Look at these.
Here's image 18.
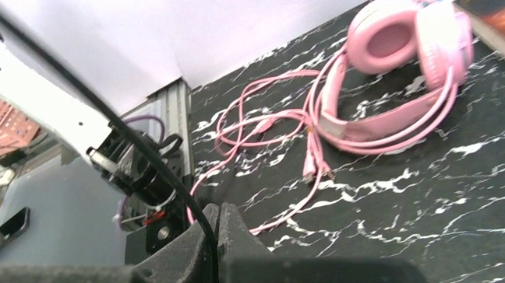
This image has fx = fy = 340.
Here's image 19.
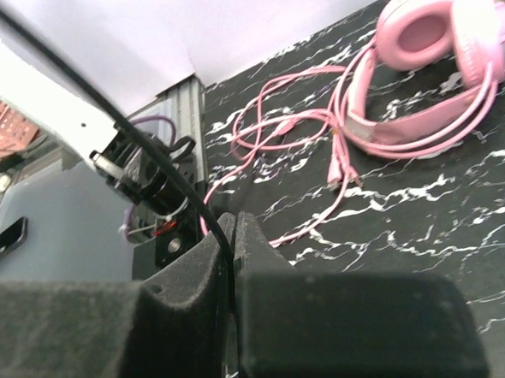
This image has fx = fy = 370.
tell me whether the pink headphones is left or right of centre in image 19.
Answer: right
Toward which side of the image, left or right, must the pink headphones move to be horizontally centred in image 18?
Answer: left
